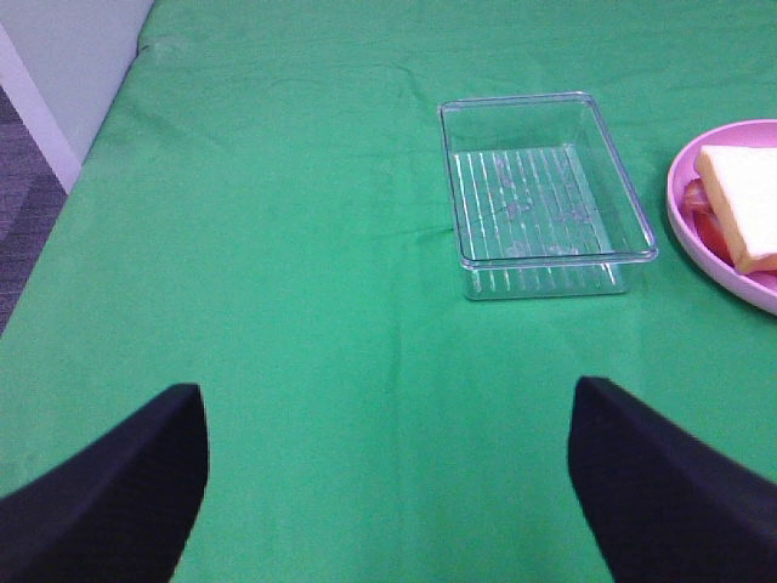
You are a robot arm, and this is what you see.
To bring the tool in line with the sandwich, nudge it right.
Looking down the gripper's axis, the fingertips are behind the sandwich by 29.8 centimetres.
